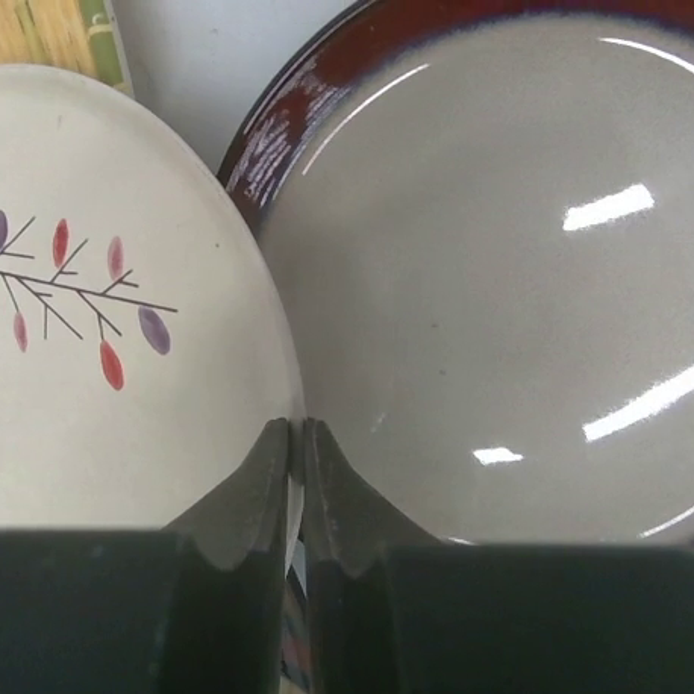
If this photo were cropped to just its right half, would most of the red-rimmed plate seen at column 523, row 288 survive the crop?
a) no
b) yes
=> b
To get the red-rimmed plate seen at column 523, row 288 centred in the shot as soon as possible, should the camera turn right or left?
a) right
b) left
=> a
